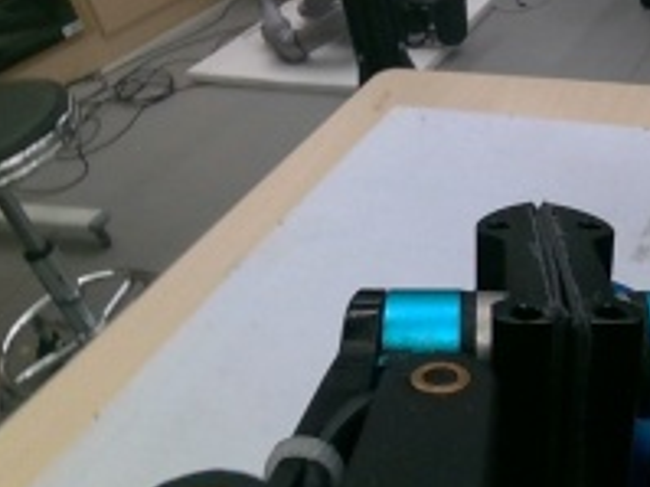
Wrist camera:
What is the direct line distance between the spot at [445, 155] and the spot at [367, 318] (m)? Answer: My estimate is 0.545 m.
which of the spot at [445, 155] and the spot at [73, 426] does the camera see from farther away Answer: I think the spot at [445, 155].
Tell me the distance from the camera to the spot at [367, 318]. I need it in m. Answer: The depth is 0.089 m.
Which is further off, the spot at [638, 171] or the spot at [129, 178]? Answer: The spot at [129, 178] is more distant.
Checking: how far is the spot at [360, 187] from my camera right now (m)? Answer: I'd say 0.612 m.
How far does the spot at [638, 171] sit from the spot at [360, 187] (m)? Answer: approx 0.231 m
Work out how far the spot at [129, 178] is from the spot at [106, 370]. I need it in m. Answer: About 1.656 m, straight-line.
